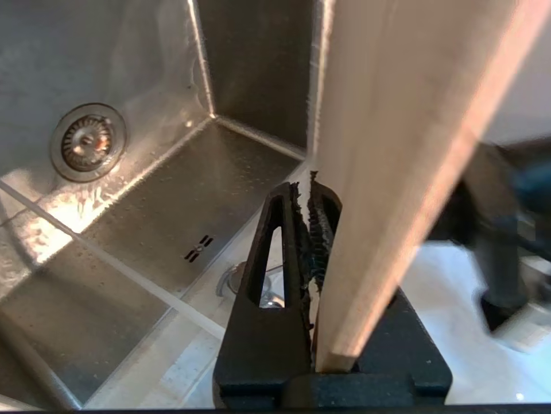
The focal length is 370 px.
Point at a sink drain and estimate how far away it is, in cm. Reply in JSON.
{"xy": [89, 135], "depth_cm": 50.6}
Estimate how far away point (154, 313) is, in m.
0.495
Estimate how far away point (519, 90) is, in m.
0.552
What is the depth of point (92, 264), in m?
0.528
